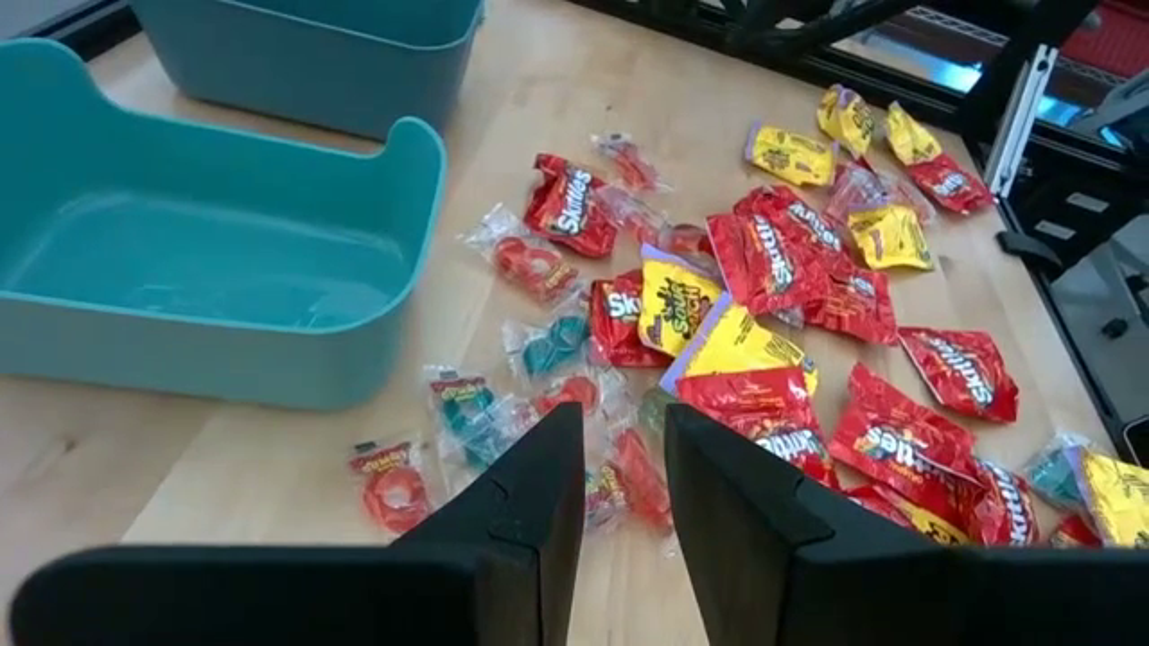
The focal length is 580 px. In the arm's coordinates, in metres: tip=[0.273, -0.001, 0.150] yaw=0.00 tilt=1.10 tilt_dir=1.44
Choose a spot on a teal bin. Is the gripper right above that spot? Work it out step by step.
Teal bin: at (212, 248)
Going straight down, the gripper lands at: (508, 642)
Error right in the image ≈ -0.173 m
Error up in the image ≈ 0.176 m
Image right, in the arm's axes = (cos(yaw), sin(yaw)) = (cos(0.00), sin(0.00)) = (1.000, 0.000)
Image up, in the arm's axes = (-sin(yaw), cos(yaw)) = (0.000, 1.000)
Move = error right × image right + error up × image up = -0.173 × (1.000, 0.000) + 0.176 × (0.000, 1.000) = (-0.173, 0.176) m
Goal = tip + move = (0.273, -0.001) + (-0.173, 0.176) = (0.100, 0.175) m
Length of the move = √((-0.173)² + 0.176²) = 0.247 m
Lined up (within 0.02 m)? 0.247 ≥ 0.02, so no
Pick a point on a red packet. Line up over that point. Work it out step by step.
Red packet: at (956, 357)
Going straight down, the gripper lands at: (508, 642)
Error right in the image ≈ 0.279 m
Error up in the image ≈ 0.182 m
Image right, in the arm's axes = (cos(yaw), sin(yaw)) = (cos(0.00), sin(0.00)) = (1.000, 0.000)
Image up, in the arm's axes = (-sin(yaw), cos(yaw)) = (0.000, 1.000)
Move = error right × image right + error up × image up = 0.279 × (1.000, 0.000) + 0.182 × (0.000, 1.000) = (0.279, 0.182) m
Goal = tip + move = (0.273, -0.001) + (0.279, 0.182) = (0.552, 0.181) m
Length of the move = √(0.279² + 0.182²) = 0.333 m
Lined up already (within 0.02 m)? 0.333 ≥ 0.02, so no
